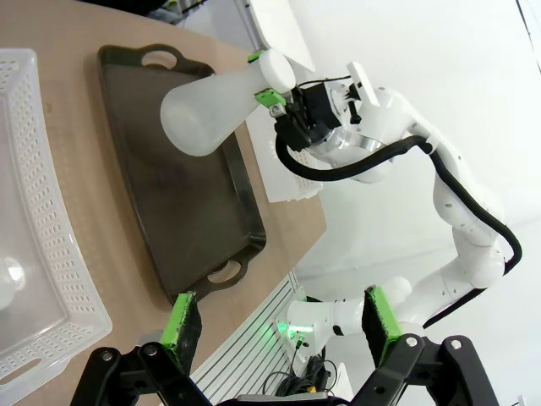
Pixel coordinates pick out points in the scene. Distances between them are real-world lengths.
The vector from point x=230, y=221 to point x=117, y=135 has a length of 27.0 centimetres.
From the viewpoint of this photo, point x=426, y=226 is 159.0 centimetres away.
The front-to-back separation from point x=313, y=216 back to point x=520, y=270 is 32.7 centimetres.
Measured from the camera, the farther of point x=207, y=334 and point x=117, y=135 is point x=207, y=334.
